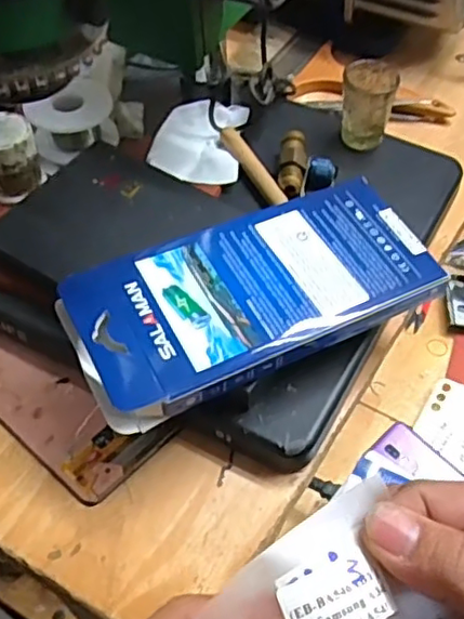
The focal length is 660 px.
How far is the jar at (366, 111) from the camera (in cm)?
45.3
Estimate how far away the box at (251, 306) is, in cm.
33.4
